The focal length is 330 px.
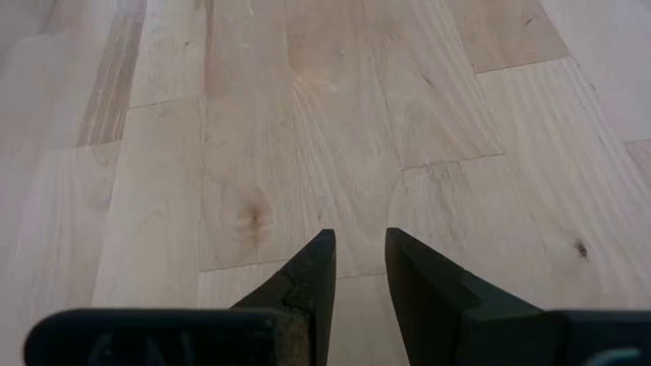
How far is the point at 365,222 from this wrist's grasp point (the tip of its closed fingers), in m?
0.029

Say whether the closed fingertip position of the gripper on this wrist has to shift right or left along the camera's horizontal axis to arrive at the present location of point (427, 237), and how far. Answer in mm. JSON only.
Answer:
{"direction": "right", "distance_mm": 30}

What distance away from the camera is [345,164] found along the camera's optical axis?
15.0 cm

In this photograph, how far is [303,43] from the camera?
18.6cm

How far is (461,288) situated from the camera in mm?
65

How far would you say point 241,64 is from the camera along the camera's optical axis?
0.607 feet

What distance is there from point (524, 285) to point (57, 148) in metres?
0.233

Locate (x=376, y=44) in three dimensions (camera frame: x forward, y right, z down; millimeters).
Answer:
(179, 27, -77)

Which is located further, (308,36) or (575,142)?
(308,36)

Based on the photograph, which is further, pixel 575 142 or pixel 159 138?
pixel 159 138

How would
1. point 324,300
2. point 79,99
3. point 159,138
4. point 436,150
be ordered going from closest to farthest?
point 324,300 < point 436,150 < point 159,138 < point 79,99

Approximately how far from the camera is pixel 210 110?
174 millimetres

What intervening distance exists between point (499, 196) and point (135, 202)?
16.4 cm

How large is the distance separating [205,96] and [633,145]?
0.660ft

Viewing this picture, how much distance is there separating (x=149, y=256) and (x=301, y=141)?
0.086m

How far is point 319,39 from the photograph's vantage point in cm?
18.6

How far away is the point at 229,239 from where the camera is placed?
0.466 ft

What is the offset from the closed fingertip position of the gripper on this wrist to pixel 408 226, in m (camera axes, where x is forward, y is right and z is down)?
(0.026, 0.023, -0.002)

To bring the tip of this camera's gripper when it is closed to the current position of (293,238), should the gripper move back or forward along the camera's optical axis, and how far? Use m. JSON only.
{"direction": "forward", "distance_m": 0.029}

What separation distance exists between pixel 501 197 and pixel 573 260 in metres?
0.033

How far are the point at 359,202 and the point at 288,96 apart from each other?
70 mm

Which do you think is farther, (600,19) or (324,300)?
(600,19)

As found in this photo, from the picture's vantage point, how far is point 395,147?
0.493 ft

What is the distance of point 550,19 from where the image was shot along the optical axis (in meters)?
0.171

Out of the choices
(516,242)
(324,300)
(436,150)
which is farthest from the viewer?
(436,150)

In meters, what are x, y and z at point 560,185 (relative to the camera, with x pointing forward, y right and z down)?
(0.133, 0.096, 0.000)

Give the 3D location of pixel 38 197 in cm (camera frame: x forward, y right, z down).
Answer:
(16.5, -14.6, 0.6)
